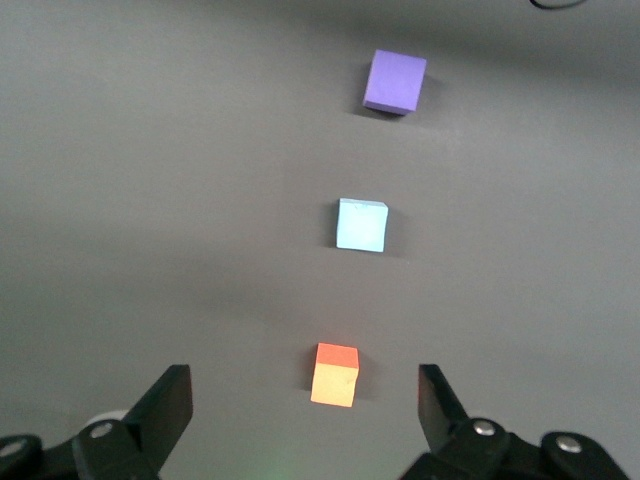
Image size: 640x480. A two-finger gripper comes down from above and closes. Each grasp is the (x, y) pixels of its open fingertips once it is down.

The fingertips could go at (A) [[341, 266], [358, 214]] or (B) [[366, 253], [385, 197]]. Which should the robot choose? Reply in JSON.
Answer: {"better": "B", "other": "finger_hits_object"}

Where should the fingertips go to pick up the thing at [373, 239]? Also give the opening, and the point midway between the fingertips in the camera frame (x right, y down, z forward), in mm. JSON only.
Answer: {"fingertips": [[330, 221], [389, 225]], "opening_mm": 81, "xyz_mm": [51, -24, 530]}

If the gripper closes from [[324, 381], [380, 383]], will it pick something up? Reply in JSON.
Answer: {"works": false, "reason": "finger_hits_object"}

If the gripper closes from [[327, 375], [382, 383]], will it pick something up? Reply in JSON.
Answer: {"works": false, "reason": "finger_hits_object"}

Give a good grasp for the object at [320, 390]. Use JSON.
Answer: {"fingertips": [[308, 369], [360, 376]]}

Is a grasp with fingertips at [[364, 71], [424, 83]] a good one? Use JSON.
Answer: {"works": true}

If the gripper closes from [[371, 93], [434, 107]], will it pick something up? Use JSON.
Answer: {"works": false, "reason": "finger_hits_object"}

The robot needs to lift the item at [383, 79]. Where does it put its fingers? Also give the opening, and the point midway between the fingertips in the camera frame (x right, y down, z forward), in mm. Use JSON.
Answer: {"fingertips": [[360, 78], [424, 92]], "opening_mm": 85, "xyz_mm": [90, -202, 499]}

